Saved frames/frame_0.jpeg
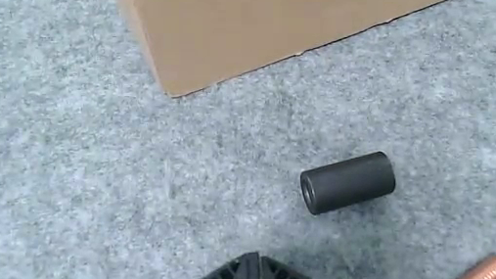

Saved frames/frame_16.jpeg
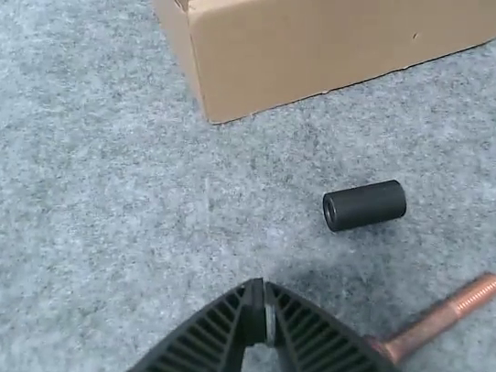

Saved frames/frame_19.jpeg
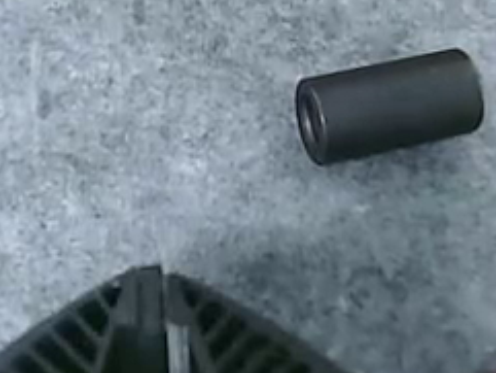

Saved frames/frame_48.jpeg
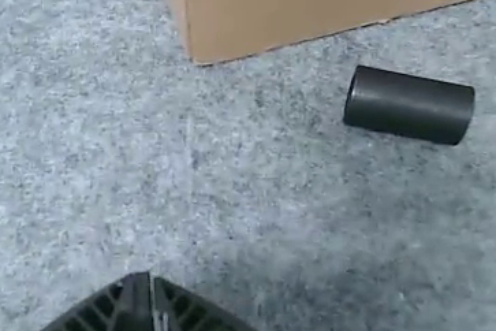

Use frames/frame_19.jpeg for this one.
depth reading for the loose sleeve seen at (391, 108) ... 18.2 cm
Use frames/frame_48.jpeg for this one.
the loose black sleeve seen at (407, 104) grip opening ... 1.7 cm
